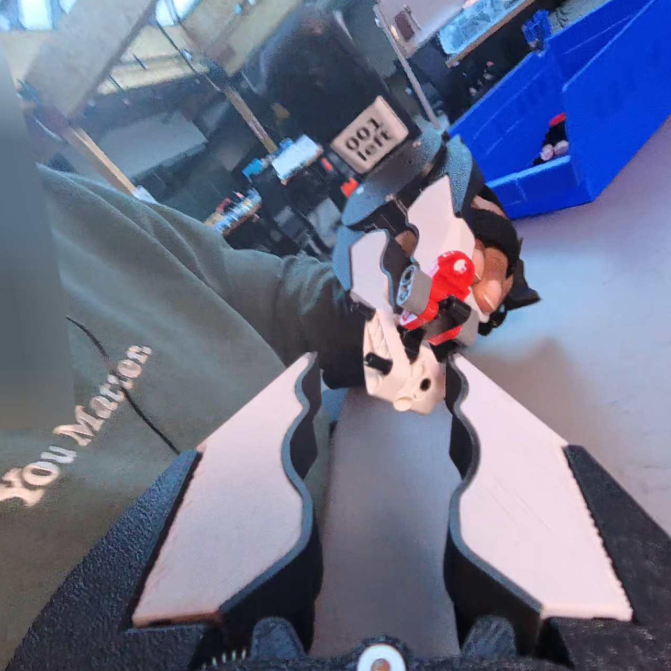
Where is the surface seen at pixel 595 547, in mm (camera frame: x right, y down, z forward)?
(44, 36, 62)

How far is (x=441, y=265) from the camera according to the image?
0.146m

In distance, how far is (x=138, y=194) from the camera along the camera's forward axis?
5531 mm

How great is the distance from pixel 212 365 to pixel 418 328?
229mm

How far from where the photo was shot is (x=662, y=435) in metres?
0.176

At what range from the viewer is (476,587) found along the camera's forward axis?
0.063 m

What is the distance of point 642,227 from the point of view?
316 millimetres

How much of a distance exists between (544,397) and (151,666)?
0.805ft

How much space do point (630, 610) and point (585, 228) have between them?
388 millimetres

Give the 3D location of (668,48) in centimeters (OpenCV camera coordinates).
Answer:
(31.5, -26.5, 40.8)

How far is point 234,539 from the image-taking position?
0.231 feet

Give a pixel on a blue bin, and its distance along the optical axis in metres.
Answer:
(645, 77), 0.399 metres

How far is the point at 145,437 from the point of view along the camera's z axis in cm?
26.4

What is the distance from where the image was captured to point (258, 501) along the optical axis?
0.256 ft

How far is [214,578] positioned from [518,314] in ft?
1.059
